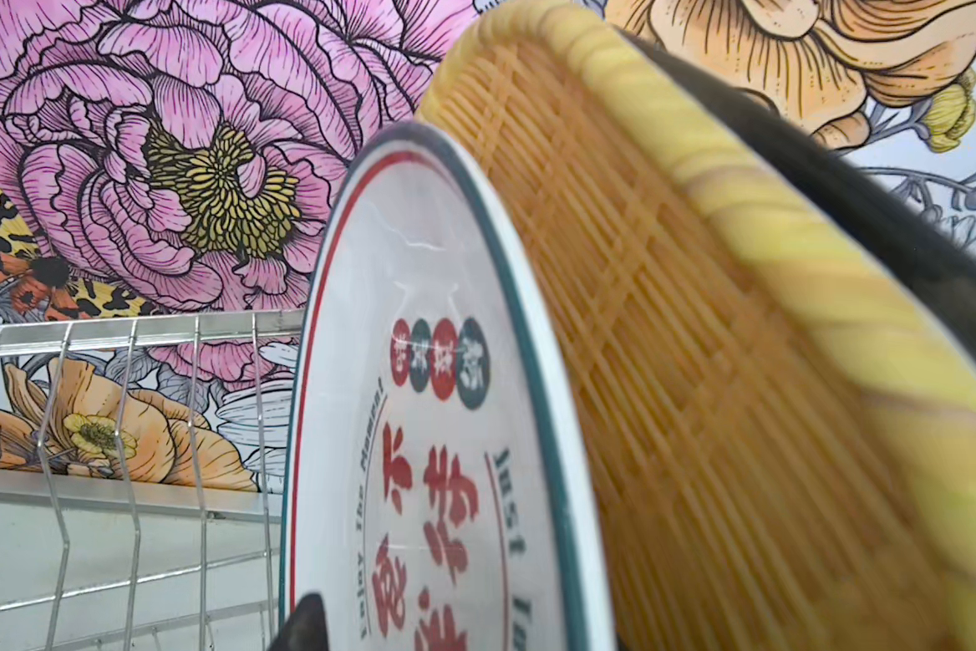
Prompt: In this wrist photo, which way must the yellow plate at pixel (742, 378) be shifted sideways to sit at the horizontal centre?
Response: left

Prompt: The yellow plate at pixel (742, 378) stays where it is. Does the white plate at pixel (439, 464) need to be moved left or right to reach it?
Response: right

Prompt: Would you say the yellow plate at pixel (742, 378) is farther from the viewer than the white plate at pixel (439, 464), or closer to the viewer?
Response: closer

